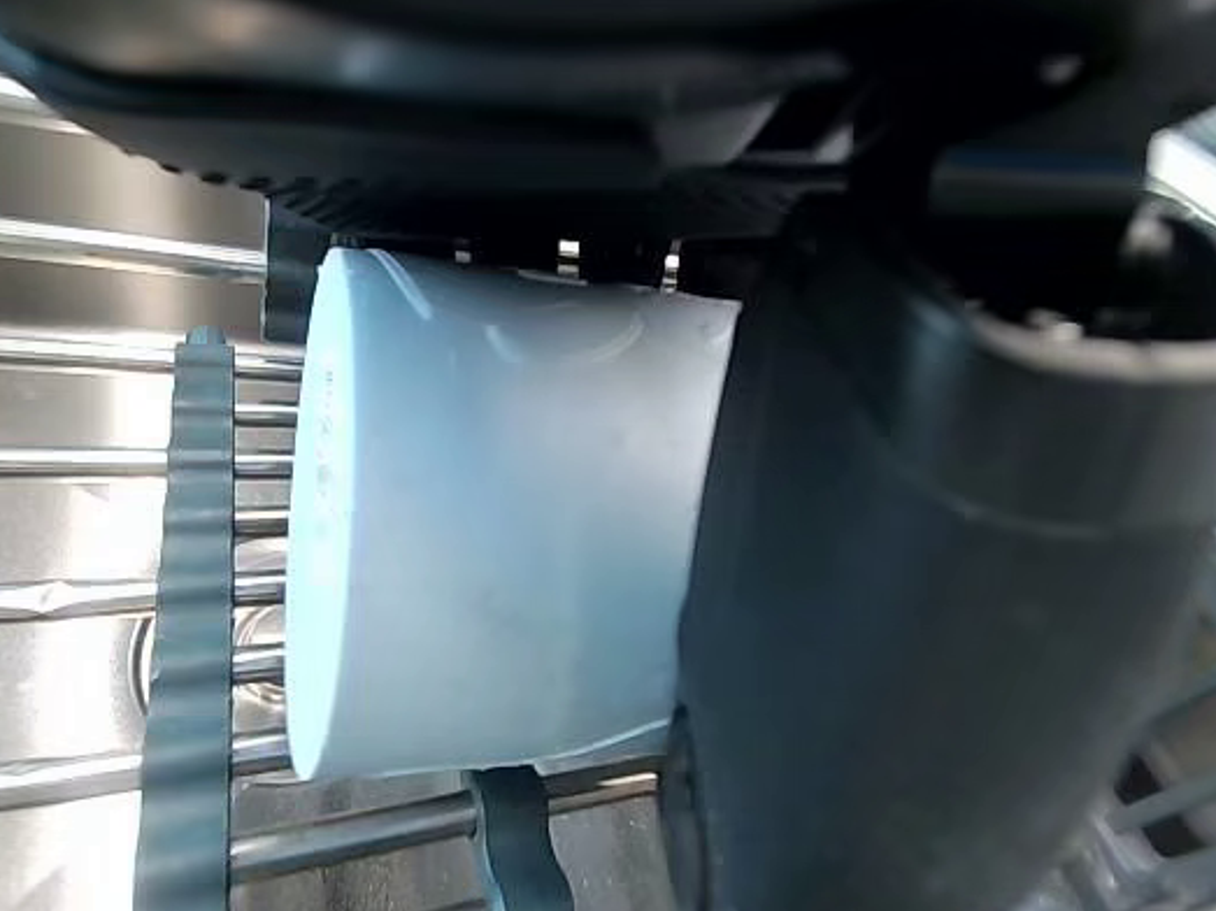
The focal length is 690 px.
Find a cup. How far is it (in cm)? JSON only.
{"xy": [505, 428], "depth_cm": 7.3}
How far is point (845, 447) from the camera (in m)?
0.048
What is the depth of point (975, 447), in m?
0.042
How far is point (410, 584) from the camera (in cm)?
7.0
